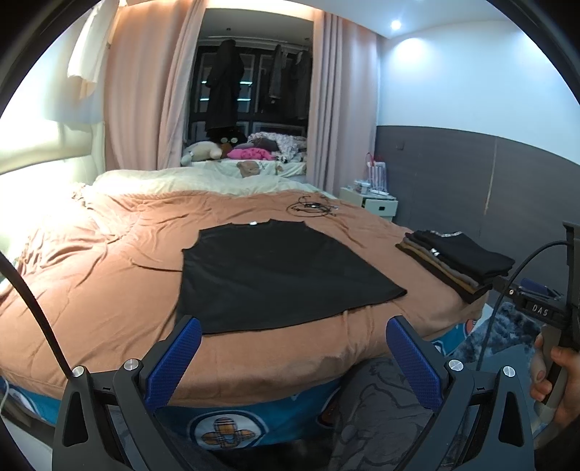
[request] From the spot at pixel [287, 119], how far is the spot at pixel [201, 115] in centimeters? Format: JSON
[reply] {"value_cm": 105}
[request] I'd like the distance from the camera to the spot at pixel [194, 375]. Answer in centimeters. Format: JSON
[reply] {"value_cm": 26}
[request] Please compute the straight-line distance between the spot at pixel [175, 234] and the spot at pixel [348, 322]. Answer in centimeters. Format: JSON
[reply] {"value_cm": 66}
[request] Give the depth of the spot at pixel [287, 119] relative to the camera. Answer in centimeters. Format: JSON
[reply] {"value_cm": 242}
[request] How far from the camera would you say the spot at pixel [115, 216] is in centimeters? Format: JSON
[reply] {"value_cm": 81}
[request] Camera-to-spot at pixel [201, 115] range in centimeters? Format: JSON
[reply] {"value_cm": 210}
